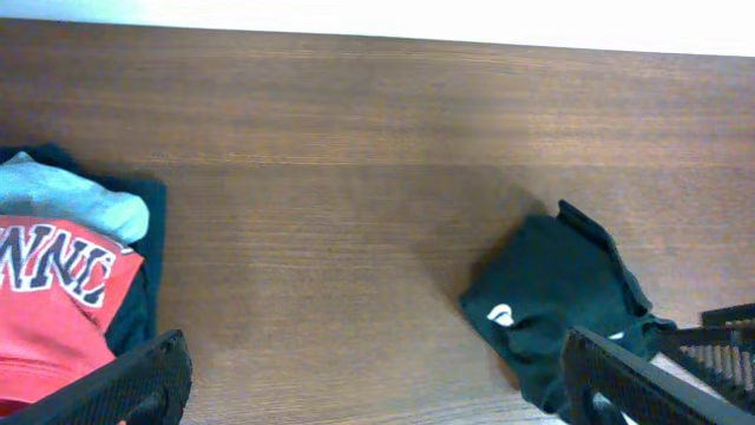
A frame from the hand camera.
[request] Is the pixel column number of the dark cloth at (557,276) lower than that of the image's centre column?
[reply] No.
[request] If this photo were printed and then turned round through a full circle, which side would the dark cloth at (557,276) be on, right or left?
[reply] Right.
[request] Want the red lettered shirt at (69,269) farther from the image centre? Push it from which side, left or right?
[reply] Right.
